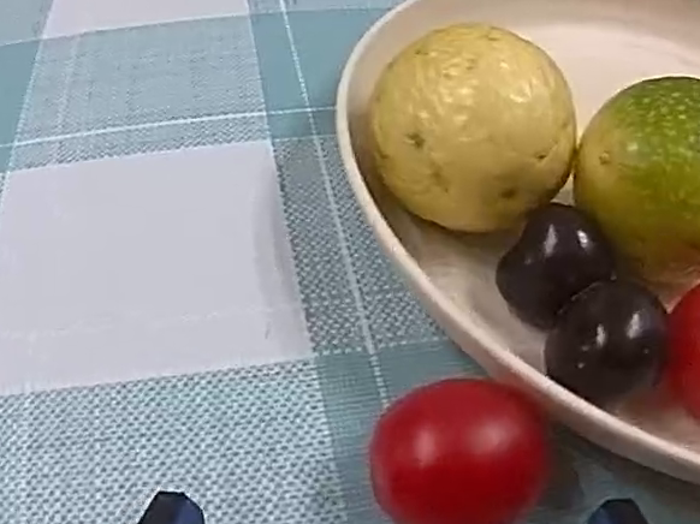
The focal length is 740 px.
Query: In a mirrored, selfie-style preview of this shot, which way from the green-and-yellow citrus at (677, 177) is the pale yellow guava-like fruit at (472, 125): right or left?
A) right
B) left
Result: A
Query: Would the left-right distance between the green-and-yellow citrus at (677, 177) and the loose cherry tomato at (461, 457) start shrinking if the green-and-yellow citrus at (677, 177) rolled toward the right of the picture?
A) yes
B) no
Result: B
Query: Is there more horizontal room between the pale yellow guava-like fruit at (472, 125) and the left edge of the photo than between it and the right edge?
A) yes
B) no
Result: A
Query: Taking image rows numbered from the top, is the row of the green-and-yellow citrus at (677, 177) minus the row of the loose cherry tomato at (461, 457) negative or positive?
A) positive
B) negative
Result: B
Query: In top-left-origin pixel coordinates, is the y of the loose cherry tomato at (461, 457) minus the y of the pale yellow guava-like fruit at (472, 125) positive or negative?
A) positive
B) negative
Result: A
